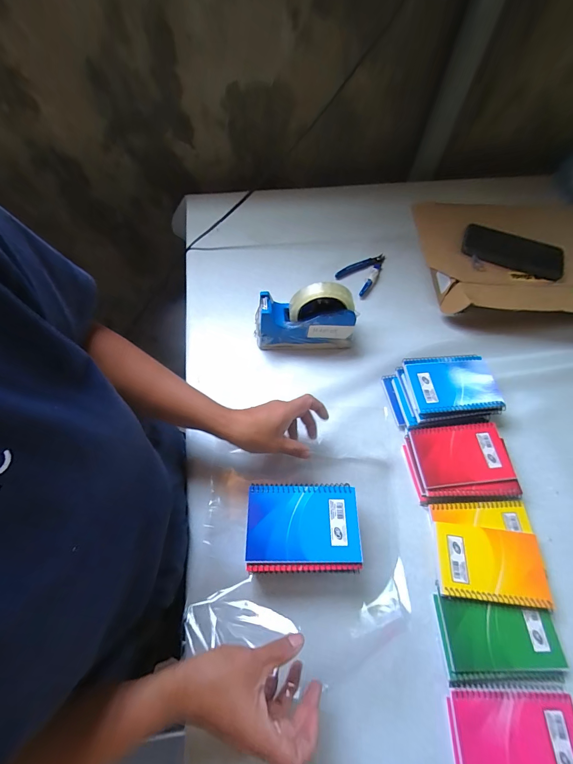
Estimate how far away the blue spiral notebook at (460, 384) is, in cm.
48.8
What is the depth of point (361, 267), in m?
0.618
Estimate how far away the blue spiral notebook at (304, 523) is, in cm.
37.2
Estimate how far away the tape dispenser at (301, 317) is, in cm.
50.7
